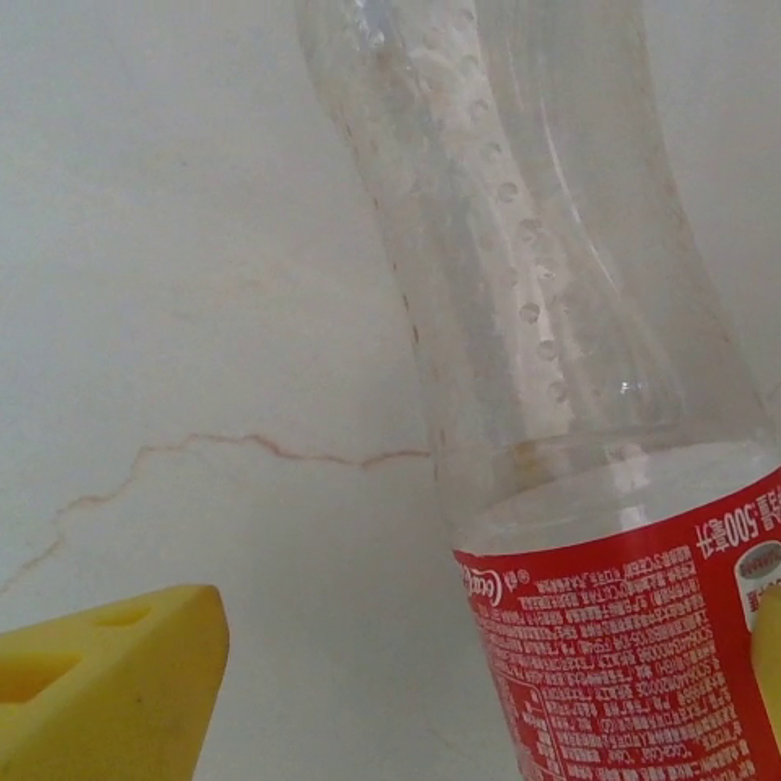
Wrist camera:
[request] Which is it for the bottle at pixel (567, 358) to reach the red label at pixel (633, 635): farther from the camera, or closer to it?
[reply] closer
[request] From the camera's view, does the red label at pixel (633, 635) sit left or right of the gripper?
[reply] right
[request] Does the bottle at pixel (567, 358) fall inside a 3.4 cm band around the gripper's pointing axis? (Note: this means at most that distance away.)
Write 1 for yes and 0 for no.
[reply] 1
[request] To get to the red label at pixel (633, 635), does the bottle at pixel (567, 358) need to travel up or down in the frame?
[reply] down
